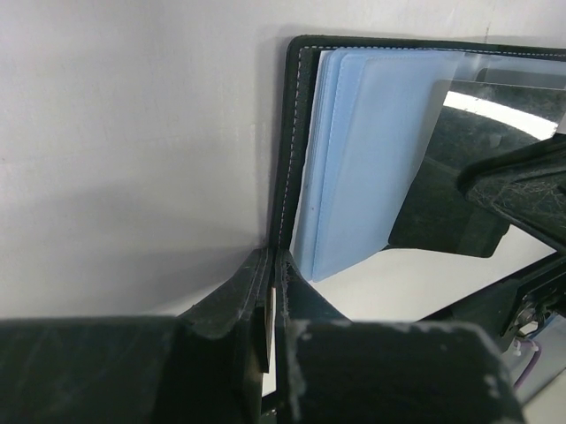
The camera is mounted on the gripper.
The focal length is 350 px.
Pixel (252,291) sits 4 in from the camera.
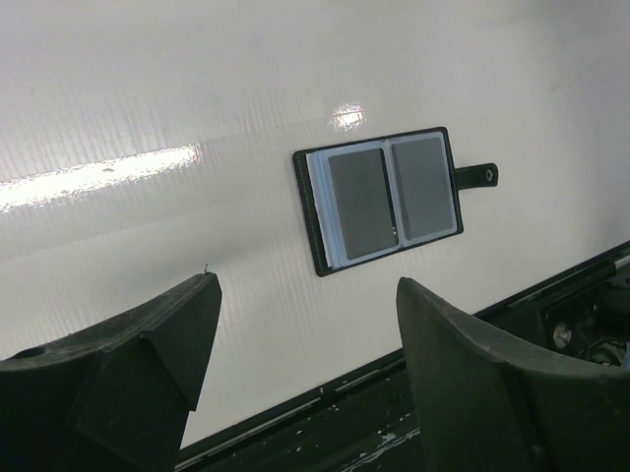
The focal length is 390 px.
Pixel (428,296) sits 5 in from the camera.
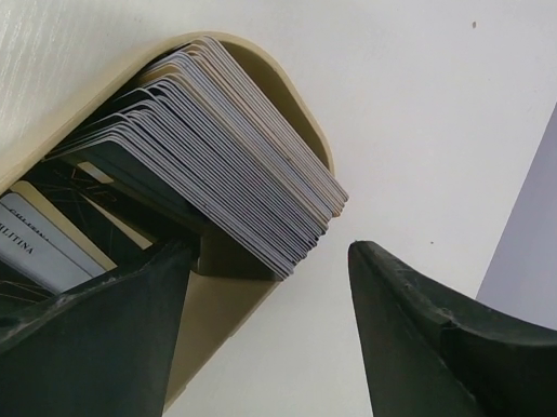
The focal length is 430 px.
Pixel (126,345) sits 3 in from the camera.
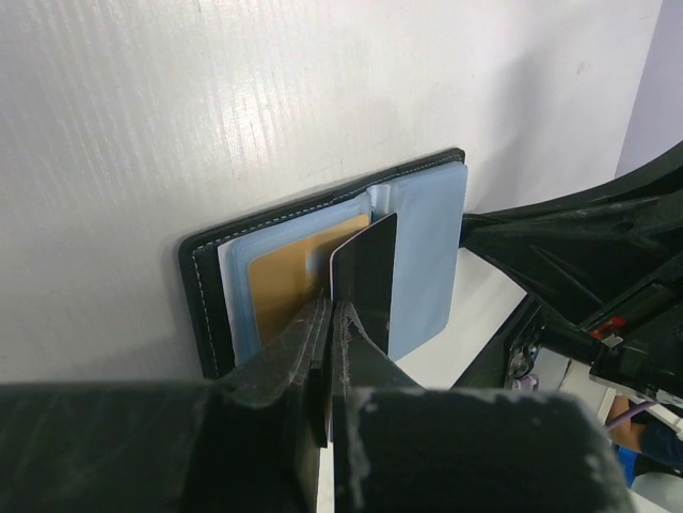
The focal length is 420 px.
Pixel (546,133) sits 12 in from the camera.
